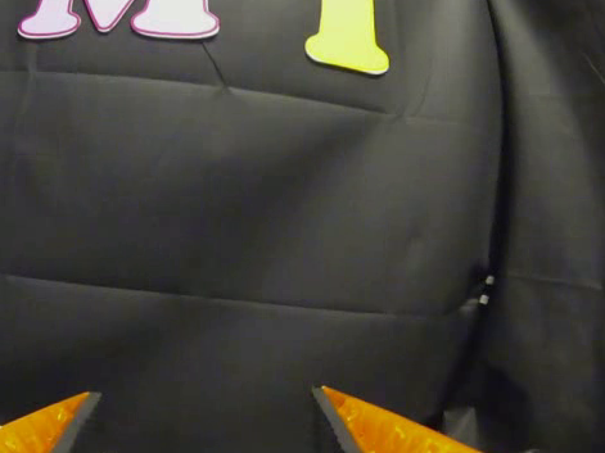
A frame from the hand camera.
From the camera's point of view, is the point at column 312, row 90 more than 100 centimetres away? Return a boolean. false
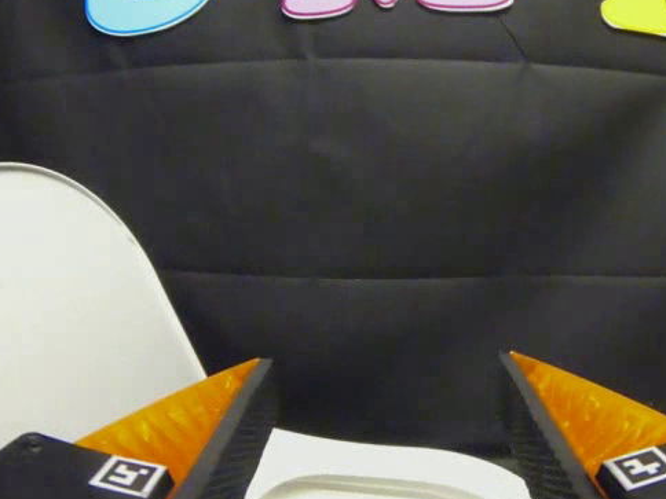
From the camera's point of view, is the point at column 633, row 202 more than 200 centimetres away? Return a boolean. false
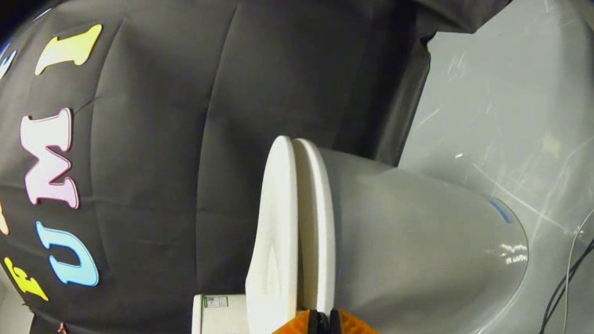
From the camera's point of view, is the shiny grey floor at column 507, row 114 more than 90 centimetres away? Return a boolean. false
